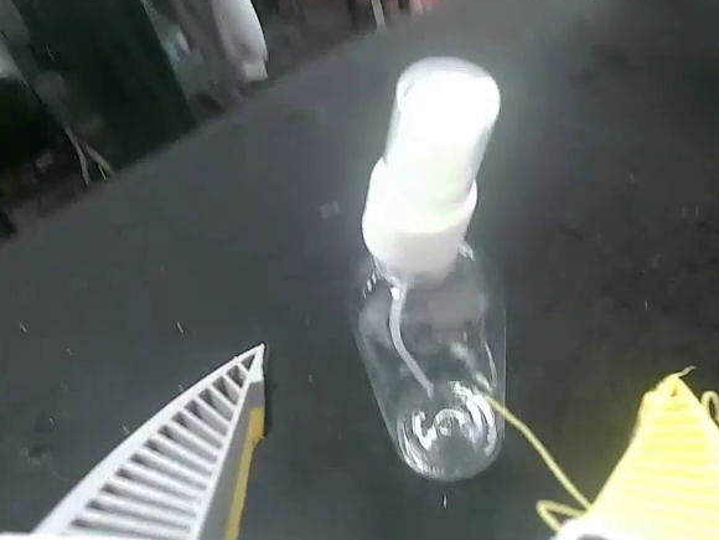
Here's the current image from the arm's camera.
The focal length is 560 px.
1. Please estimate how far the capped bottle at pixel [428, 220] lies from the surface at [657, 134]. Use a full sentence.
In the real scene, the capped bottle at pixel [428, 220] and the surface at [657, 134] are separated by 0.240 metres, point to point.
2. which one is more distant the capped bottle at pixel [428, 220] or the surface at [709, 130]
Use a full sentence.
Between the capped bottle at pixel [428, 220] and the surface at [709, 130], the more distant from the lens is the surface at [709, 130].
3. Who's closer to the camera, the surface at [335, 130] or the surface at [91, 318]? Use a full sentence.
Depth-wise, of the surface at [335, 130] and the surface at [91, 318], the nearer is the surface at [91, 318].
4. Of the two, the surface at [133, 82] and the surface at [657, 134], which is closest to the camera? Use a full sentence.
The nearer to the camera, of the surface at [133, 82] and the surface at [657, 134], is the surface at [657, 134].
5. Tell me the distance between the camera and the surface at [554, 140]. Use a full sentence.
Judging by eye, the surface at [554, 140] is 0.319 metres from the camera.
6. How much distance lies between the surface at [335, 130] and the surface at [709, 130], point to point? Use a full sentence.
The vector from the surface at [335, 130] to the surface at [709, 130] has a length of 0.213 metres.
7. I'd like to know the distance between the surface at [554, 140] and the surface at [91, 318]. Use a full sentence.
The real-world distance between the surface at [554, 140] and the surface at [91, 318] is approximately 0.274 metres.
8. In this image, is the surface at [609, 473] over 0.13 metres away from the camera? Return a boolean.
true
